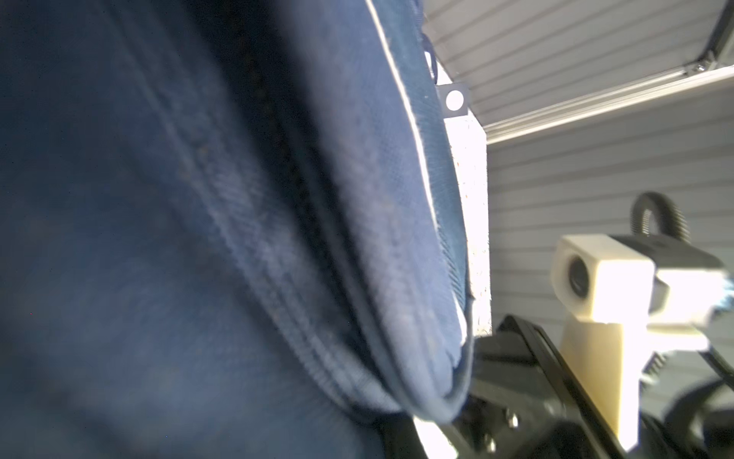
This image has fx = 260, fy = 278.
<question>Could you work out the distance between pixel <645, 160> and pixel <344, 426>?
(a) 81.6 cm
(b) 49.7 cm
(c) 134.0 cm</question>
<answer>a</answer>
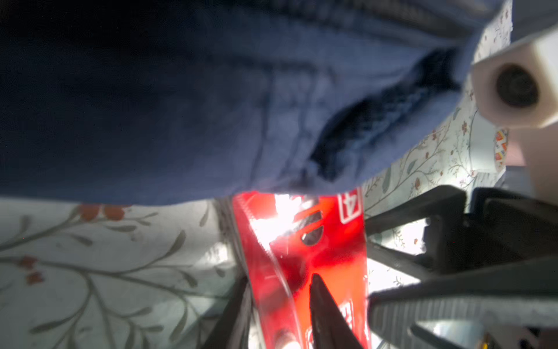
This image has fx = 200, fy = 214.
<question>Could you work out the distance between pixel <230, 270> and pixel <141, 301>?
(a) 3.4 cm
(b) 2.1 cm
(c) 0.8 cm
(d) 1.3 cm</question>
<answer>a</answer>
